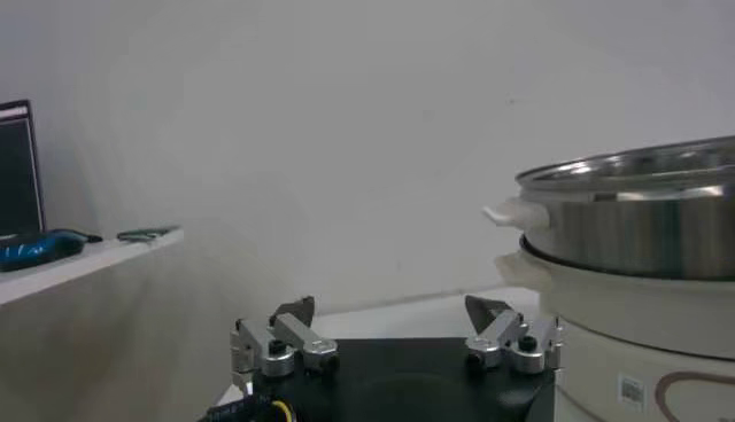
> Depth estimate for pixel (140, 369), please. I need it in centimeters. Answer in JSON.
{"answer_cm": 75.9}
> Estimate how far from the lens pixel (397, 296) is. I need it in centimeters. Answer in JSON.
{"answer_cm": 70.0}
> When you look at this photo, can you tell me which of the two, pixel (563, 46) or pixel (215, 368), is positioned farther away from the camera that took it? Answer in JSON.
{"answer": "pixel (215, 368)"}
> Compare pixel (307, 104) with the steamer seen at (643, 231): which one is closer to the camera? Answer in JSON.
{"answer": "steamer seen at (643, 231)"}
